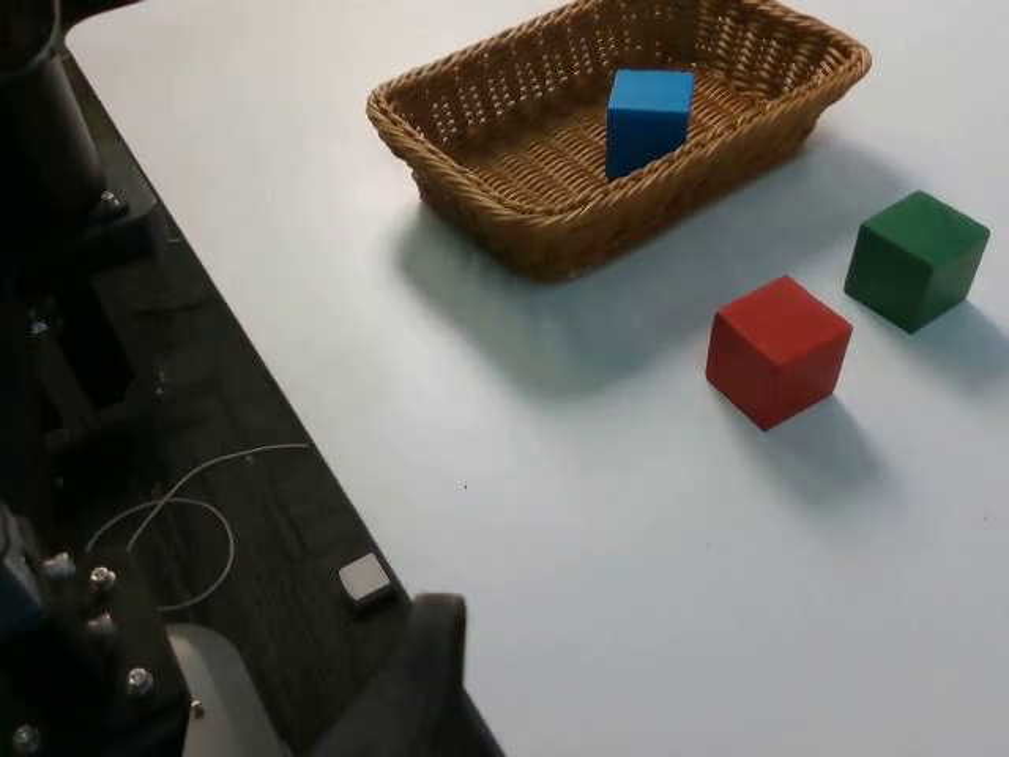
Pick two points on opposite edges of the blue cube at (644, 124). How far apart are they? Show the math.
Actual size ≈ 4.9 cm
Edges: (607, 124), (687, 126)
Size in the image = √((687 - 607)² + (126 - 124)²) = 80 px
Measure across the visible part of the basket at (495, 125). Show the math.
Actual size ≈ 29.0 cm
Edges: (428, 202), (832, 28)
Size in the image = √((832 - 428)² + (202 - 28)²) = 440 px
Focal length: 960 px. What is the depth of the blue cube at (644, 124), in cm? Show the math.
Depth = focal length × actual size / size in the image = 960 × 4.9 / 80 = 58.8 cm
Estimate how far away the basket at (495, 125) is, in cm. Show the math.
Depth = focal length × actual size / size in the image = 960 × 29.0 / 440 = 63.3 cm
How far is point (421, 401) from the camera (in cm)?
52.4
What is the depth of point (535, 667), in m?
0.414
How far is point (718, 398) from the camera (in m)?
0.514
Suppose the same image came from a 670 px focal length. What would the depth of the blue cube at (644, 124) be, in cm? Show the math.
Depth = focal length × actual size / size in the image = 670 × 4.9 / 80 = 41.0 cm
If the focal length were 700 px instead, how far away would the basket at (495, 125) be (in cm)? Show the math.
Depth = focal length × actual size / size in the image = 700 × 29.0 / 440 = 46.1 cm
